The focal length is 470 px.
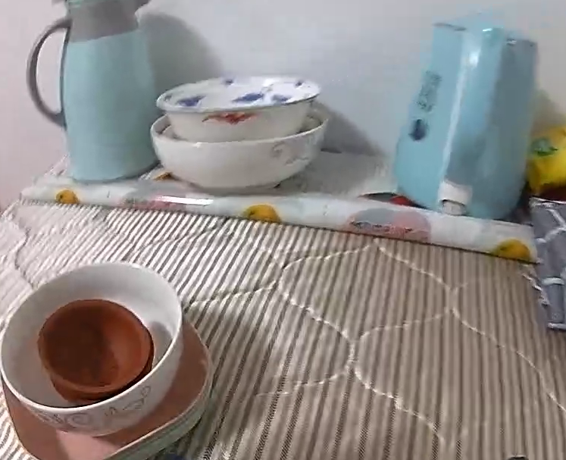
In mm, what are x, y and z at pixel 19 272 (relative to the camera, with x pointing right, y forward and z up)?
(-280, 438, -29)

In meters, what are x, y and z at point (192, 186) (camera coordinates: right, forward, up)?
(-0.099, 0.507, 0.050)

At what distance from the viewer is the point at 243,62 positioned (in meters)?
0.59

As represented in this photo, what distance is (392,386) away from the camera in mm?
305

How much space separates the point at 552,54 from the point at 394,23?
0.20 m

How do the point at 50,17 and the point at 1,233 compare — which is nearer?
the point at 1,233

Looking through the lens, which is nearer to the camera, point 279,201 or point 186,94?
point 279,201

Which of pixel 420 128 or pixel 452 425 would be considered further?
pixel 420 128

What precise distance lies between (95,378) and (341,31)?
1.549 feet

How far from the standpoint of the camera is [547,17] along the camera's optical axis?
0.46 metres

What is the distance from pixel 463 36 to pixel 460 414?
0.33 m

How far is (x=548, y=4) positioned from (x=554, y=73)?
0.298 feet

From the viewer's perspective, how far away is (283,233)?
0.46 metres

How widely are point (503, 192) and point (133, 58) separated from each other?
44.2 cm

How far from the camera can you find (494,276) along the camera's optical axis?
0.40m

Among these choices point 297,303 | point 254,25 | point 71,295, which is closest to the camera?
point 71,295

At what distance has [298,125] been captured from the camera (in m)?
0.49

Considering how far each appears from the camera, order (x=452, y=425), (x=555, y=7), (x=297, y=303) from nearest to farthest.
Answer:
1. (x=452, y=425)
2. (x=297, y=303)
3. (x=555, y=7)

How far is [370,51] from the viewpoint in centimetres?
54.7

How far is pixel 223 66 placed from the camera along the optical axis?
0.60m

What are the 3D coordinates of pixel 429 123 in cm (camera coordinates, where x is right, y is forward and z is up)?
(13.9, 44.0, 11.0)

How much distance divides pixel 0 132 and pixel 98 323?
0.65m

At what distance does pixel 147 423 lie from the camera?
24.7cm
